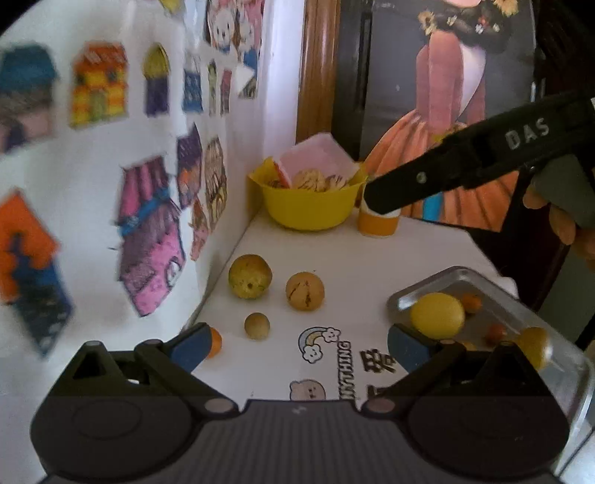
How far is the metal tray at (483, 283) from where the picture was taken in meters? Roughly is fine.
=> 0.36
How far is point (428, 145) from where the picture was taken in meters? Roughly is fine.
=> 0.72
How far is the orange-and-white cup at (377, 223) from where the picture was taken in meters? Roughly is fine.
=> 0.49
